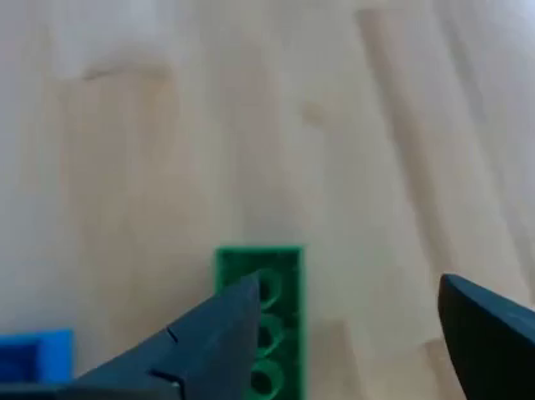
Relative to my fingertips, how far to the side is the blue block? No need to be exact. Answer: 107 mm left
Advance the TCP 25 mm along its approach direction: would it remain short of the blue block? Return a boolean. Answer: false
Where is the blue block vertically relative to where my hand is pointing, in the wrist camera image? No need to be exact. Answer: 32 mm down
